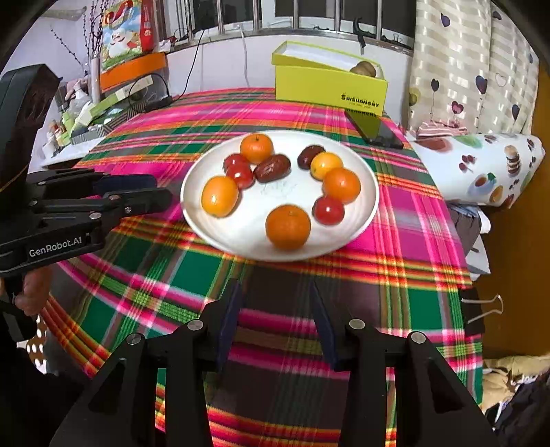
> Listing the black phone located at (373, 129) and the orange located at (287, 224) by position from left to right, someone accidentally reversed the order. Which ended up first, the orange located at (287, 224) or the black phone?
the black phone
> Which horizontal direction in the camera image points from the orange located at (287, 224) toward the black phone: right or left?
right
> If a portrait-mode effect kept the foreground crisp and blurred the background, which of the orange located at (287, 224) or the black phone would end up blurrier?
the black phone
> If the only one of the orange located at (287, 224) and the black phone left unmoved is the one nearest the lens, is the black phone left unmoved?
no
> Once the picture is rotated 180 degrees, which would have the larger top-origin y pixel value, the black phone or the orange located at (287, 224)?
the black phone
